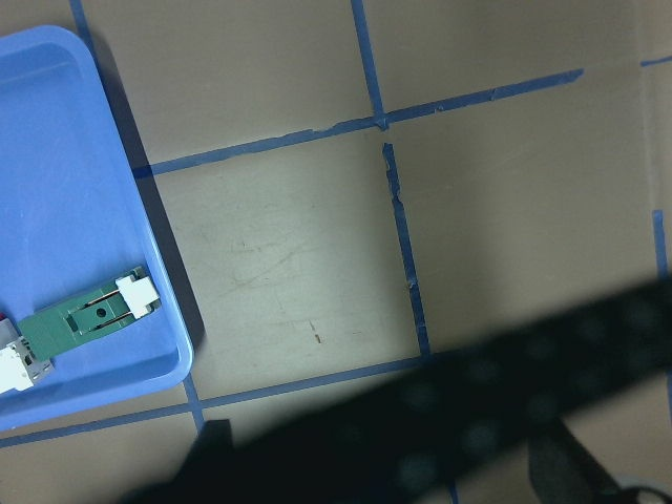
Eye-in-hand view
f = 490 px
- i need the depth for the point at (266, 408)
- I'd say 0.50 meters.
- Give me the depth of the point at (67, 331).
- About 0.45 meters.
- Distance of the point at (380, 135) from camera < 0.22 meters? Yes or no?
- no
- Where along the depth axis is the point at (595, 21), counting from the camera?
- 0.43 meters from the camera.
